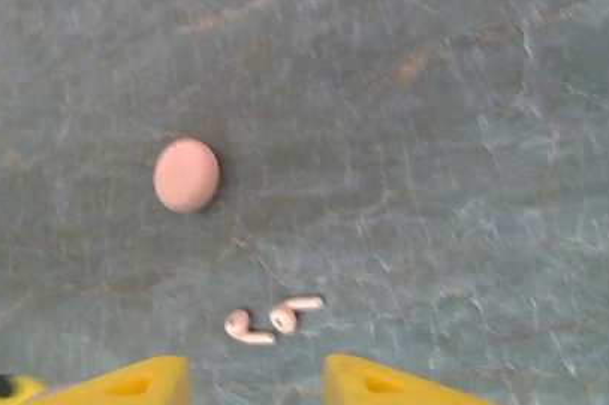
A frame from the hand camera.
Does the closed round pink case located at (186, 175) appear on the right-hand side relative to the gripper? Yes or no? no
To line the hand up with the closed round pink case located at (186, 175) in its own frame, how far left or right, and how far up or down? 5 cm left, 10 cm down.
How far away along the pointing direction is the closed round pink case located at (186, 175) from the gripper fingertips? 27 cm forward.
